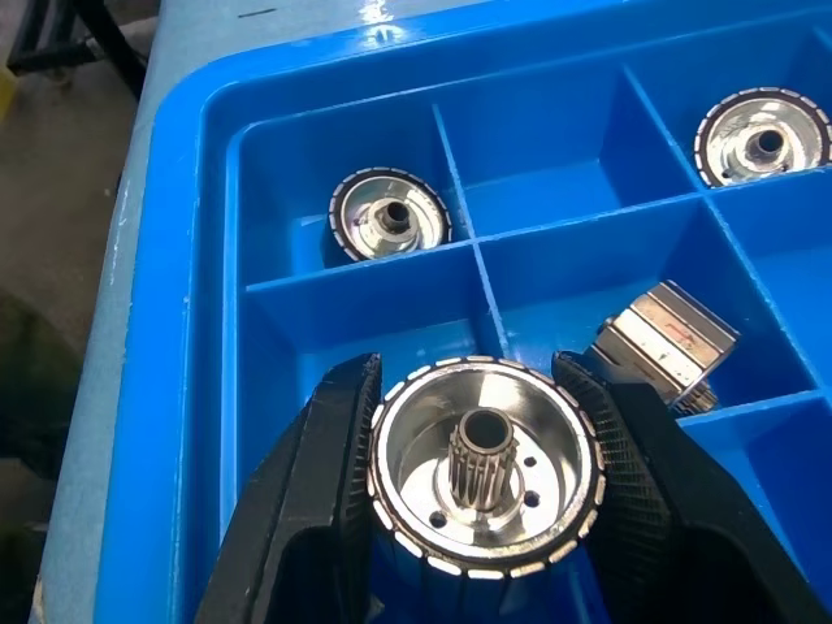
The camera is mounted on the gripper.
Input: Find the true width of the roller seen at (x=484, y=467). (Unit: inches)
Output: 1.4 inches
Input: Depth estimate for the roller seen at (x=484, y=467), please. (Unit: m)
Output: 0.073 metres
